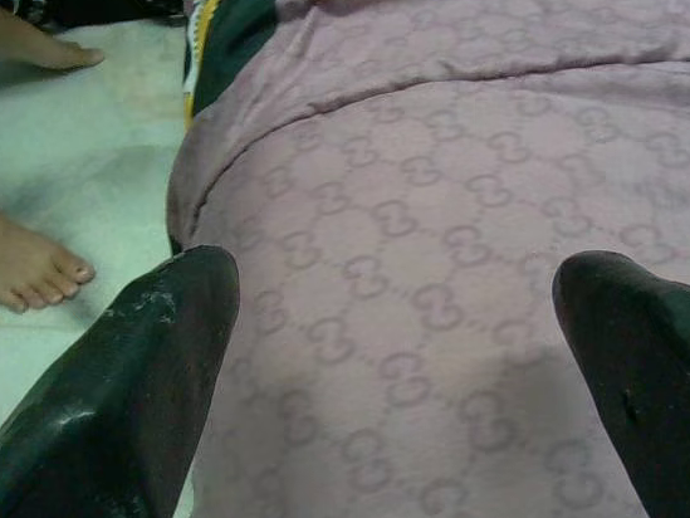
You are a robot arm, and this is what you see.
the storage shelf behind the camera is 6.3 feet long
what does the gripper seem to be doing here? handling or folding cloth
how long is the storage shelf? 6.3 feet
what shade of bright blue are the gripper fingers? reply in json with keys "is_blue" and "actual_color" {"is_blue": false, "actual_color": "dark, blackish green"}
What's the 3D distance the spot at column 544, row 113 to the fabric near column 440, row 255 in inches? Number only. 3.1
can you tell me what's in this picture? two dark gripper fingers are over a pinkish patterned piece of fabric, with some dark green material and someone's bare feet on a pale surface off to the left.
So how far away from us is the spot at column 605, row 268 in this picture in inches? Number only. 3.4
